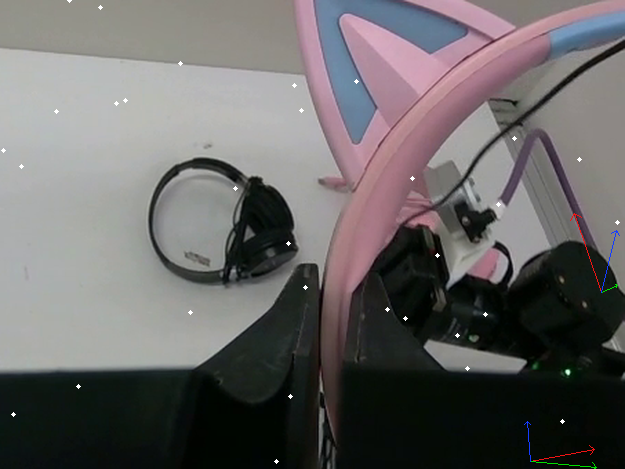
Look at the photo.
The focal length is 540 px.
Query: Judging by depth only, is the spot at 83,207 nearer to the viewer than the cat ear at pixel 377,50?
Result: nope
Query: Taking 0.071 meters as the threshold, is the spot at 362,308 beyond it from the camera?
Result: yep
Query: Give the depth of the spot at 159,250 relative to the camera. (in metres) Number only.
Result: 0.622
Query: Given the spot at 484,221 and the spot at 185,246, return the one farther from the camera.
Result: spot at 185,246
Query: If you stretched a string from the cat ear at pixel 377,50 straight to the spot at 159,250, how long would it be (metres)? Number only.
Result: 0.537
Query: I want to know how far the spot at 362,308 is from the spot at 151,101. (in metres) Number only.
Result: 0.696
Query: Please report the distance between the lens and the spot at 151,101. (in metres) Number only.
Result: 0.739
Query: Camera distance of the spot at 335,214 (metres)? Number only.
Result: 0.742
